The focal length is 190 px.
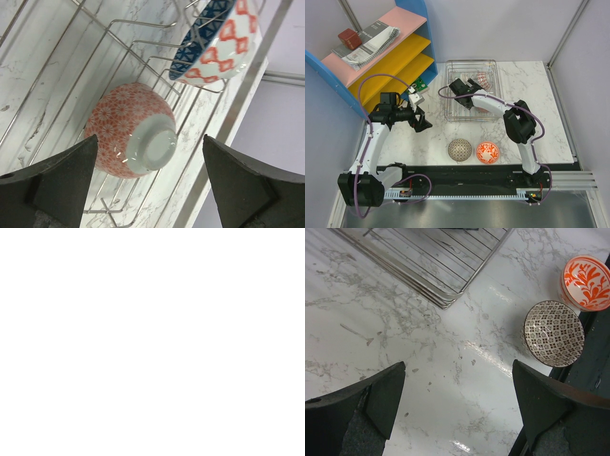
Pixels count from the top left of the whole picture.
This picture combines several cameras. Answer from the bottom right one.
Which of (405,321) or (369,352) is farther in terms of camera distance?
(405,321)

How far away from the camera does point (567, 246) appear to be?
43.2cm

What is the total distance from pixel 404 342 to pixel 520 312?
23.3 centimetres

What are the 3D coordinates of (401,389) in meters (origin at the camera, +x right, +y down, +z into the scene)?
(-0.045, 0.036, 0.143)

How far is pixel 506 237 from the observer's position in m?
0.404

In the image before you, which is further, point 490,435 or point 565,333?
point 565,333

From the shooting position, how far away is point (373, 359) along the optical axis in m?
0.313

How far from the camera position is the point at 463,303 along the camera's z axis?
35.9cm

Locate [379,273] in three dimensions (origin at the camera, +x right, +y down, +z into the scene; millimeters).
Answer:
(-149, -128, 342)

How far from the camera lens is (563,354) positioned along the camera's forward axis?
1.093 ft

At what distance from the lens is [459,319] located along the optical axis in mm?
352

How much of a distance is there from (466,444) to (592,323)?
36.4cm

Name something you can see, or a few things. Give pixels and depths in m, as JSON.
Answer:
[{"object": "grey bowl", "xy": [553, 334], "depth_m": 0.363}]

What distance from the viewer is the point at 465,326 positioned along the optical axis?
0.351m

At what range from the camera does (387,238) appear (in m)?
0.358

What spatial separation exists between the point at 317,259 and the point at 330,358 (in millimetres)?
181

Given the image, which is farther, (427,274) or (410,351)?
(427,274)

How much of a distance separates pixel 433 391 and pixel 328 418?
0.262 metres
